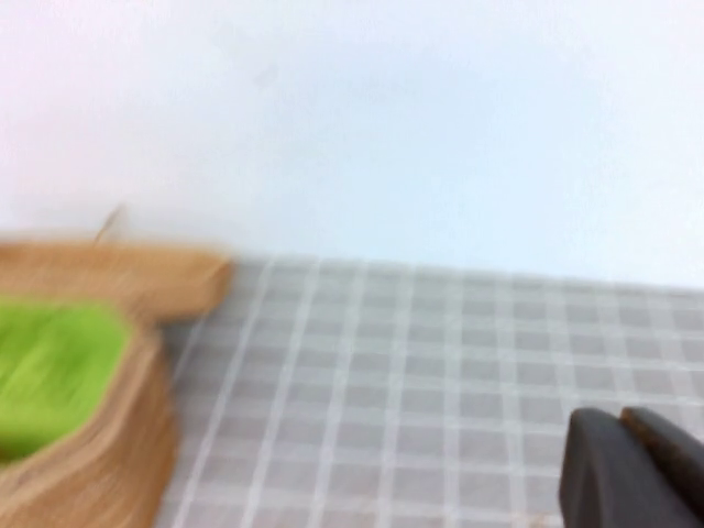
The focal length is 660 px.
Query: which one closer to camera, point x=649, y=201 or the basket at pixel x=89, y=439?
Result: basket at pixel x=89, y=439
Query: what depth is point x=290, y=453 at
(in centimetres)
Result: 54.9
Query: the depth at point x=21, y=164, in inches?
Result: 29.1
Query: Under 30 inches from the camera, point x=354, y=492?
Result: Yes.
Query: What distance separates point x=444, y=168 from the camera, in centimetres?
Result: 67.1
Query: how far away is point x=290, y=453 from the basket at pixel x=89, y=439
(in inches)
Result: 7.3
